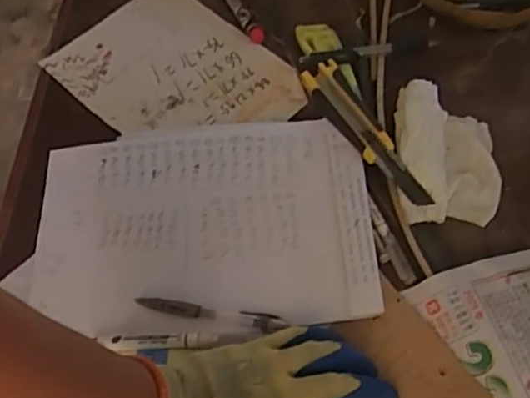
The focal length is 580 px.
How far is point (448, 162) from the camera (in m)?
0.53
